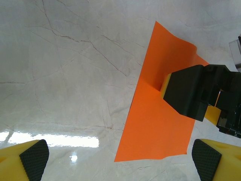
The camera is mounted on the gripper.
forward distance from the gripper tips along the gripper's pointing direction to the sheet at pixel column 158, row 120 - 4.9 inches.
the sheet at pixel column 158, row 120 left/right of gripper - Right.
